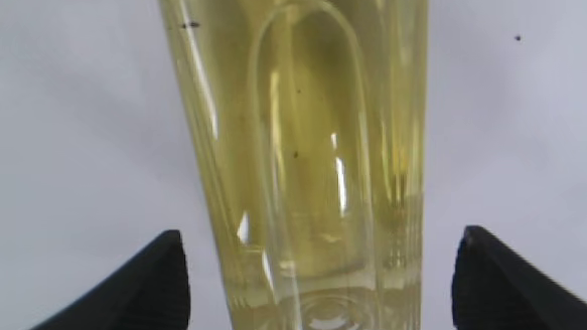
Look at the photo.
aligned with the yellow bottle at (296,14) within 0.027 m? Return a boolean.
false

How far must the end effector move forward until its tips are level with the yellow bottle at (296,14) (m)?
0.051 m

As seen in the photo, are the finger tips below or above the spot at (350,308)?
above

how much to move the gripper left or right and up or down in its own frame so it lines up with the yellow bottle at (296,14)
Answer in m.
left: 0.006 m, up: 0.046 m

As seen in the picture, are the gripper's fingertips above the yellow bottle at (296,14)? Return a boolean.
false

